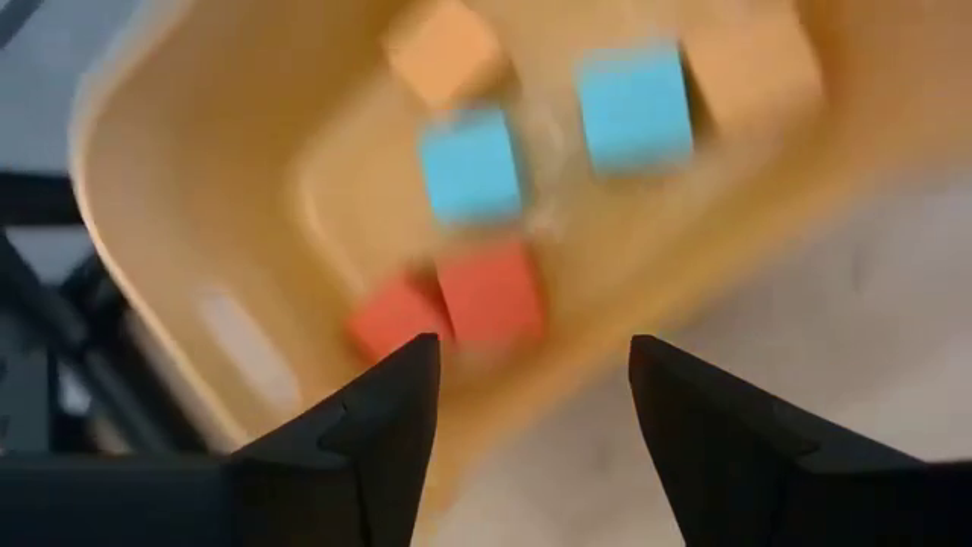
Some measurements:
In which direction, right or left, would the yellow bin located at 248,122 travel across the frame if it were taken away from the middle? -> Left.
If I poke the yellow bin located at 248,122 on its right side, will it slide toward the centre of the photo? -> No.
